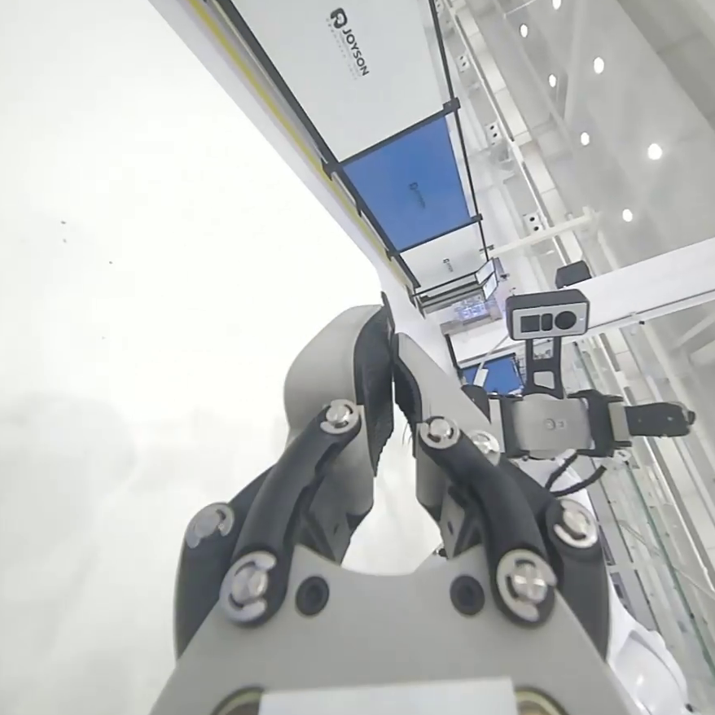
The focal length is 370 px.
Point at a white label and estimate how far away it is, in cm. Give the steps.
Pixel: (451, 708)
Opposite edges: (260, 709), (516, 709)
Apparent size = 516 - 260 = 256 px
True size ≈ 3.8 cm
Distance from the camera = focal length · true size / apparent size = 370 · 3.8 / 256 = 5.5 cm
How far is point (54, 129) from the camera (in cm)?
21.6
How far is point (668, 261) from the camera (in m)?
3.058
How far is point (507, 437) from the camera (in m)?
0.310
